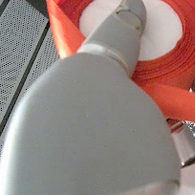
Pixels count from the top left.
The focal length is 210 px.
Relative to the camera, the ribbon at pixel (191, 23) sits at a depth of 11.8cm.
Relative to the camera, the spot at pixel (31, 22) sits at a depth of 127.5cm.
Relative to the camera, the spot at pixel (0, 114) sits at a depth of 112.3cm.
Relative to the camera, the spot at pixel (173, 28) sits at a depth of 11.9cm.
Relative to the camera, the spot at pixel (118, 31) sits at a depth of 9.0cm.
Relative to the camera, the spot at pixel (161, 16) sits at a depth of 12.3cm.
